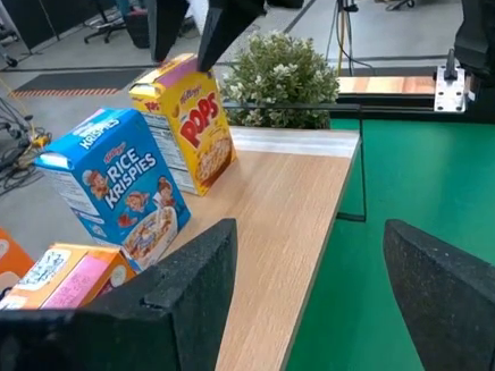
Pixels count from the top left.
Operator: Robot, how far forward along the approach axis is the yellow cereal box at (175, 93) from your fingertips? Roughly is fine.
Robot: 0.23 metres
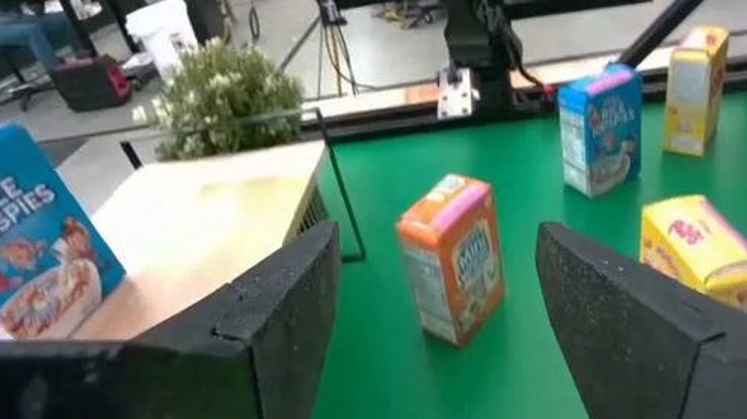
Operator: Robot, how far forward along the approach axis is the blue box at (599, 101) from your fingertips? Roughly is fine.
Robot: 0.37 metres
